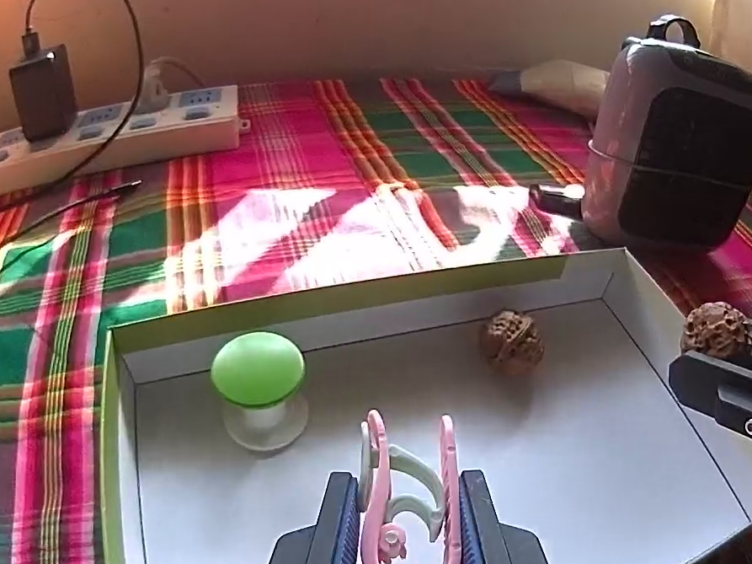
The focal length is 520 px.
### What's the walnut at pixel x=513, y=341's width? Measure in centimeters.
I'd put it at 2.5 cm.

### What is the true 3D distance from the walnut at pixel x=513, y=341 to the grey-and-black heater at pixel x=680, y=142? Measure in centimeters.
Around 16.1 cm, point to point.

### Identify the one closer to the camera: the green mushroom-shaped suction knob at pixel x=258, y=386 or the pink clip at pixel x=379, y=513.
I'd say the pink clip.

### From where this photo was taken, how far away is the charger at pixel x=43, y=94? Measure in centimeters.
It's 27.1 cm away.

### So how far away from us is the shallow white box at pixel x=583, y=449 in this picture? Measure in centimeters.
Roughly 20.4 cm from the viewpoint.

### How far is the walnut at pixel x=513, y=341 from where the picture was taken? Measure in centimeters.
It's 20.7 cm away.

